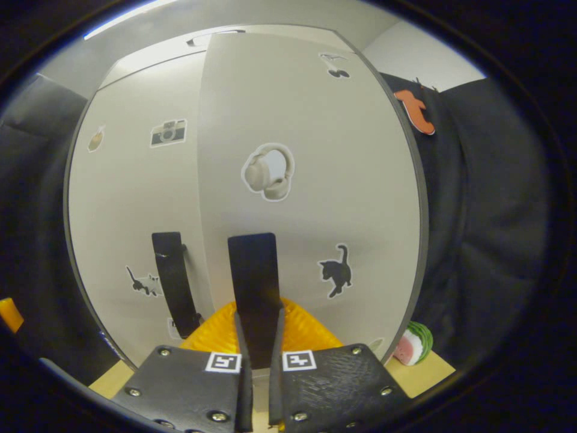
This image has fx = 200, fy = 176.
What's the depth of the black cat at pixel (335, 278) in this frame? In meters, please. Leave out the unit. 0.140
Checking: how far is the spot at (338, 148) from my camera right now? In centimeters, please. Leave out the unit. 13.8
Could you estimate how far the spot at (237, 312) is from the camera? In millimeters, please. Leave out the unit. 106
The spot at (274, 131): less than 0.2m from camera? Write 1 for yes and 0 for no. 1
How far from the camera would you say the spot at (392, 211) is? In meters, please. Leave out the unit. 0.150
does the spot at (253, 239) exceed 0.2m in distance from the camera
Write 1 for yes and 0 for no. 0
